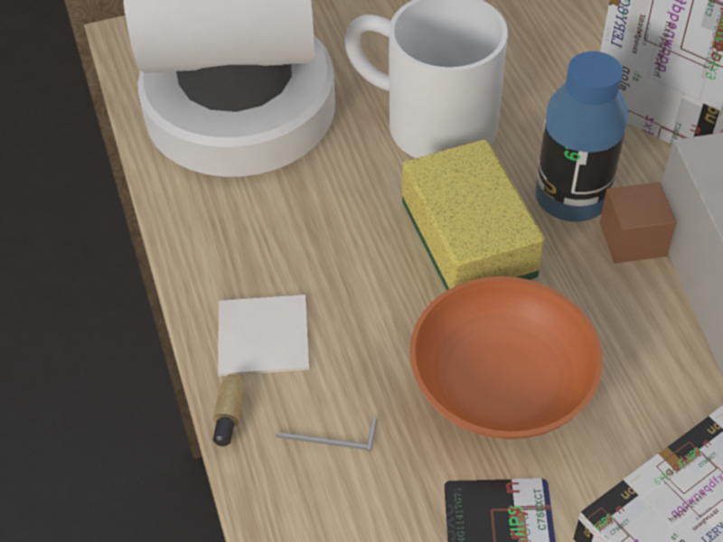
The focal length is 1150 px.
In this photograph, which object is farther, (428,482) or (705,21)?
(705,21)

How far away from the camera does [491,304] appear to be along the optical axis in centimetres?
64.9

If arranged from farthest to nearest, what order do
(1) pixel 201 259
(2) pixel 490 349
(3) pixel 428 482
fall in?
(1) pixel 201 259 → (2) pixel 490 349 → (3) pixel 428 482

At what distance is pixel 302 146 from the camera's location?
0.732m

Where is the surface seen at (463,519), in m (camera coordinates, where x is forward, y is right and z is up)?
(0.583, 0.052, -0.126)

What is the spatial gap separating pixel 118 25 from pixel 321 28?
0.480 feet

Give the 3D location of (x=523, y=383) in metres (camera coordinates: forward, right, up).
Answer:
(0.629, 0.089, -0.062)

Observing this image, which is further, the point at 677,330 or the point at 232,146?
the point at 232,146

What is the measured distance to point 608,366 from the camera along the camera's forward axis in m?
0.639

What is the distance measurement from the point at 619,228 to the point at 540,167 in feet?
0.208

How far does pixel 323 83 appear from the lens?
73.5 centimetres

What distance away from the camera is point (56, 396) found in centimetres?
168.7

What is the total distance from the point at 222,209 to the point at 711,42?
12.18 inches

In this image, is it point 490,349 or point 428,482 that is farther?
point 490,349

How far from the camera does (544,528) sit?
0.579m

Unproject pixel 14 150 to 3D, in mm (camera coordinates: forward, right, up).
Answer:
(2000, -603, 210)

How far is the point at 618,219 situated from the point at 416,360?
5.98 inches

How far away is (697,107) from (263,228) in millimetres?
278

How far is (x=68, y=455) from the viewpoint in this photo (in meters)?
1.625

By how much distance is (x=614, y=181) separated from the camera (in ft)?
2.285

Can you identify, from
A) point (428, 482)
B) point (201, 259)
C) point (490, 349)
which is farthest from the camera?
point (201, 259)

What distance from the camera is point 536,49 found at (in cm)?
80.2

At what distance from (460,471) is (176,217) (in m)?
0.244
